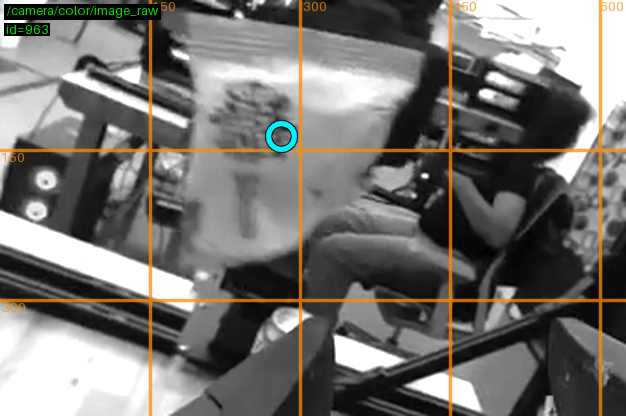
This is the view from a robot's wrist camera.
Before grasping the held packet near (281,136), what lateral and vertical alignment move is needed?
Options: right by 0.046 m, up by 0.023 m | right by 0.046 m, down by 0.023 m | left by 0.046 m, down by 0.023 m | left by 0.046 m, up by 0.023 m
left by 0.046 m, up by 0.023 m
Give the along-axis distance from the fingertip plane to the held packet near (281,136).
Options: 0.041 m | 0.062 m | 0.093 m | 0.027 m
0.093 m
